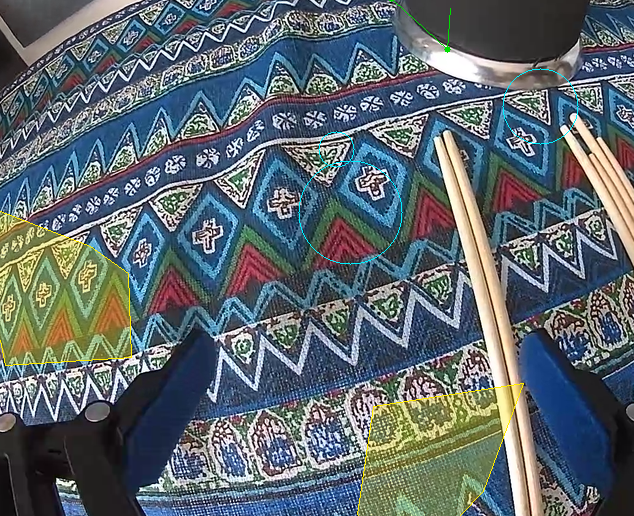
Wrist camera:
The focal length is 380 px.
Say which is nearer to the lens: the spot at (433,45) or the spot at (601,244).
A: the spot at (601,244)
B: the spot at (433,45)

A

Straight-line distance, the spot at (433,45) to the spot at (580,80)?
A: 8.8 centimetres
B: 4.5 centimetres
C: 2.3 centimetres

A

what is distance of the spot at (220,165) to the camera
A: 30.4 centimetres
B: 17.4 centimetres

B

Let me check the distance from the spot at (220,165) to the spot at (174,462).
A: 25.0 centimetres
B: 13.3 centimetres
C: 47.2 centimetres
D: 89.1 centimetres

B

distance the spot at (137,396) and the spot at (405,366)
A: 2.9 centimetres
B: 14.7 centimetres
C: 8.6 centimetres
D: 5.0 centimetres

C

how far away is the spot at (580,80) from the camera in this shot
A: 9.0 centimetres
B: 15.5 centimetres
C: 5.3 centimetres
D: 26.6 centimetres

B

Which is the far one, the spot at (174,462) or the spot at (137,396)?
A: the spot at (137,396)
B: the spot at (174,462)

B

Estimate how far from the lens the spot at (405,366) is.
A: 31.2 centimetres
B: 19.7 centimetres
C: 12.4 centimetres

C

